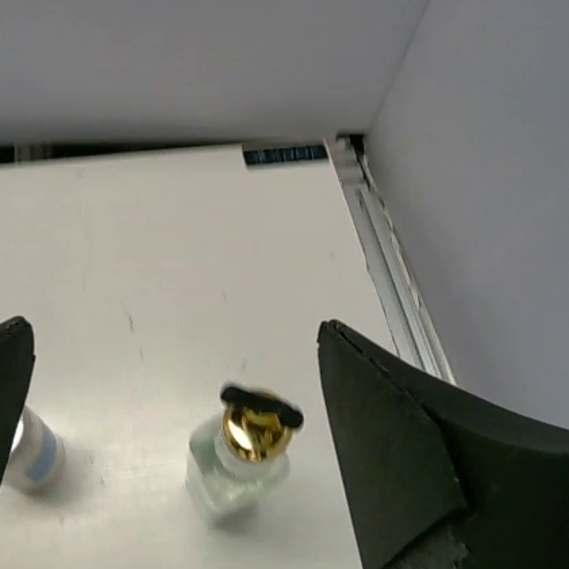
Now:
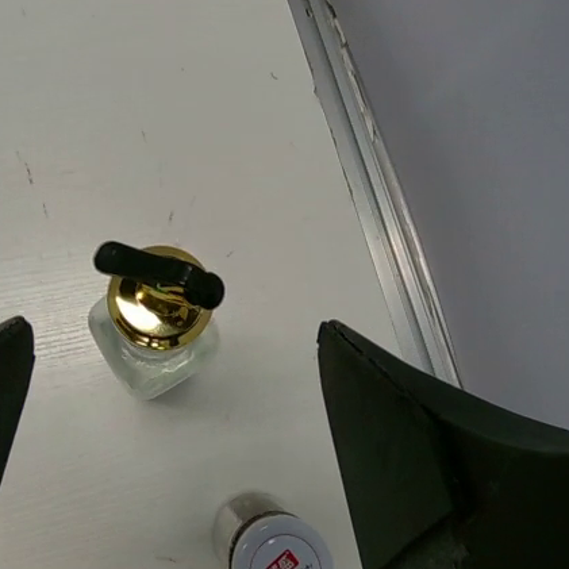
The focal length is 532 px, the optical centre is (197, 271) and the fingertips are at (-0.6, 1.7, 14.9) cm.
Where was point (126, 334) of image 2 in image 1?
[233, 447]
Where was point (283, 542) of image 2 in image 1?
out of view
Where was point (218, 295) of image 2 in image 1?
[299, 419]
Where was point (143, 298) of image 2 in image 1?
[246, 421]
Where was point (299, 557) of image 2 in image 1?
out of view
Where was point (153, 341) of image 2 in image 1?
[249, 454]
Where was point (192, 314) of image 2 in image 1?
[277, 435]
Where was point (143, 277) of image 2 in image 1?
[251, 404]
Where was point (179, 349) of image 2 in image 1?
[266, 462]
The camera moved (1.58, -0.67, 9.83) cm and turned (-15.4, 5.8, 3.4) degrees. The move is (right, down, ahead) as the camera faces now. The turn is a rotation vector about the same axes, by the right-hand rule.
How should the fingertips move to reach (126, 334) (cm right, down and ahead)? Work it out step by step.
Match in image 1: (233, 447)
Lens distortion: small
Without the rotation = (233, 447) rotated by (15.4, -5.8, -3.4) degrees = (184, 297)
Shift in x = 184 - 126 = 58 px
Pixels from centre = 184 - 197 = -13 px
Depth = (focal length · move right - pixels from centre · move ahead) / shift = (532 · 1.58 - (-13) · 9.83) / 58 = (840.56 - (-127.79)) / 58 = 968.35 / 58 = 16.7 cm
Right of the camera = (x - centre x) · depth / focal length = (126 - 197) · 16.7 / 532 = -2.2 cm
Down from the camera = (y - centre y) · depth / focal length = (334 - 271) · 16.7 / 532 = 2.0 cm
Offset = (right, down, depth) - fingertips = (-2.2, 2.0, 16.7) - (-0.6, 1.7, 14.9) = (-1.6, 0.3, 1.8) cm
Between the fingers? maybe
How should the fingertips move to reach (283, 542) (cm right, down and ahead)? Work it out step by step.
Match in image 1: out of view, so can't triangulate
Depth ≈ 31.7 cm
Right of the camera ≈ 5.1 cm
Down from the camera ≈ 16.3 cm
Offset = (right, down, depth) - fingertips = (5.1, 16.3, 31.7) - (-0.6, 1.7, 14.9) = (5.7, 14.6, 16.8) cm
Between the fingers? no
